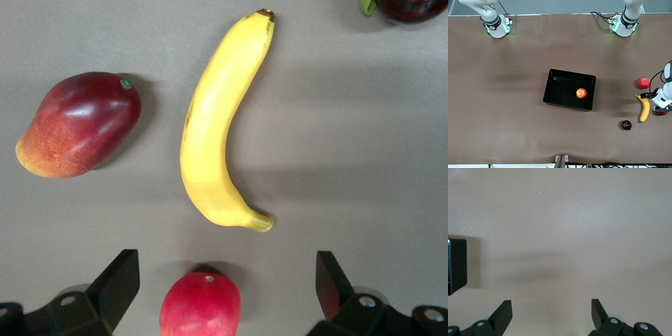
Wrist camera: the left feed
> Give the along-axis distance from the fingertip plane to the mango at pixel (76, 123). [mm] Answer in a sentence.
In the gripper's forward direction, the gap from the tips to the mango at pixel (76, 123) measures 69 millimeters.
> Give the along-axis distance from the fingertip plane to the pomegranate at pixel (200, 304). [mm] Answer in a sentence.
In the gripper's forward direction, the gap from the tips to the pomegranate at pixel (200, 304) measures 90 millimeters.
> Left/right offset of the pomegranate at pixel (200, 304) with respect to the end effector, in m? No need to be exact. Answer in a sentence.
Seen from the wrist camera, the pomegranate at pixel (200, 304) is offset from the fingertips by 0.03 meters left.
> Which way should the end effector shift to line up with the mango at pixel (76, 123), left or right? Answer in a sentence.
To center on the mango at pixel (76, 123), the arm must translate left.
